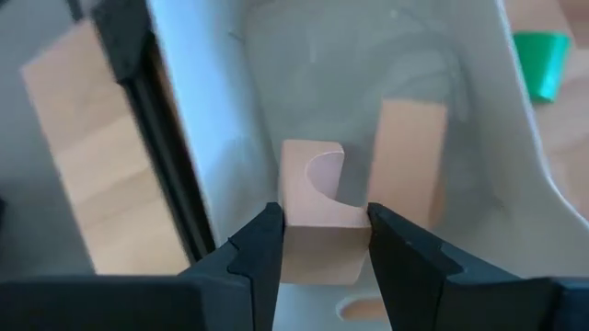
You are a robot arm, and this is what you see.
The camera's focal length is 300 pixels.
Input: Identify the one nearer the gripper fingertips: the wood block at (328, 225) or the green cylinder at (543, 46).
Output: the wood block
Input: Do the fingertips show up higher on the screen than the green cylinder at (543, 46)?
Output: no
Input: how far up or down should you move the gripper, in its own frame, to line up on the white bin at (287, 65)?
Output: up by 2.1 in
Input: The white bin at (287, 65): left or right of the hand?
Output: left
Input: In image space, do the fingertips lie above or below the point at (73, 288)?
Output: above
